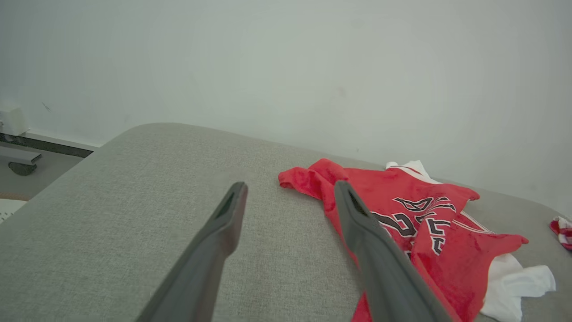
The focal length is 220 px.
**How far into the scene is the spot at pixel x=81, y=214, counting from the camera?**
Approximately 223 mm.

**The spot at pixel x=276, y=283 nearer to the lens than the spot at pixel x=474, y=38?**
Yes.

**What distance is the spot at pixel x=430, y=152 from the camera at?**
Approximately 724 mm.

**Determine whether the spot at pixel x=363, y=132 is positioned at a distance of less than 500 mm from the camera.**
No.

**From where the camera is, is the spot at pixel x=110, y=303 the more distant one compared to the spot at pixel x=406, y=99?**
No.

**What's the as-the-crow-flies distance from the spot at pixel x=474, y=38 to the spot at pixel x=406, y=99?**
Approximately 216 mm.

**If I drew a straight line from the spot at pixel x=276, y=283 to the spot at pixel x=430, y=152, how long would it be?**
Approximately 730 mm.

